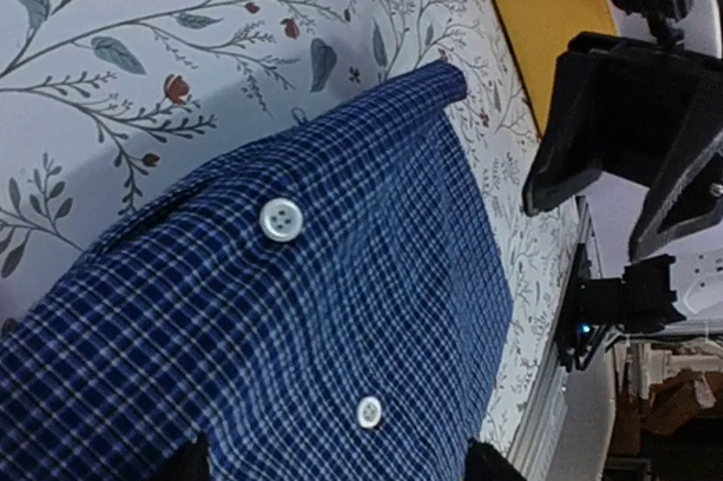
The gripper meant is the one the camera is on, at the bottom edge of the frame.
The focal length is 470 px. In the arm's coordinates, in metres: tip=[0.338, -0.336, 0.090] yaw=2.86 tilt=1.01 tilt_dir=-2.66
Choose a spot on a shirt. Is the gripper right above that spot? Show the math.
Shirt: at (311, 318)
Going straight down, the gripper lands at: (234, 434)
Offset right in the picture ~ 0.030 m
Offset up in the picture ~ 0.032 m
Picture right, in the arm's axes = (cos(yaw), sin(yaw)) = (cos(2.86), sin(2.86)) = (-0.961, 0.278)
Picture up, in the arm's axes = (-sin(yaw), cos(yaw)) = (-0.278, -0.961)
Move = offset right * picture right + offset up * picture up = 0.030 * (-0.961, 0.278) + 0.032 * (-0.278, -0.961) = (-0.038, -0.022) m
Goal = tip + move = (0.338, -0.336) + (-0.038, -0.022) = (0.300, -0.358) m
Length of the move = sqrt((-0.038)**2 + (-0.022)**2) = 0.044 m
Lined up (within 0.02 m)? 0.044 >= 0.02, so no
